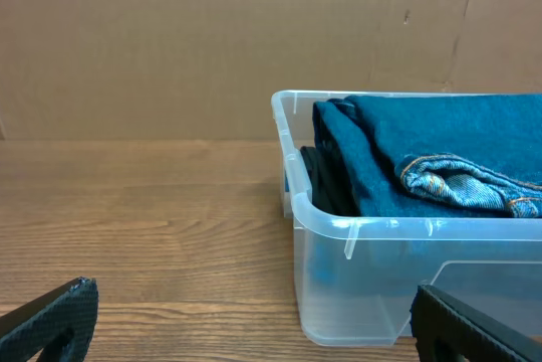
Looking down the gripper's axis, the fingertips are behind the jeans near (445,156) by 156 mm.
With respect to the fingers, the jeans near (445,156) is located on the right.
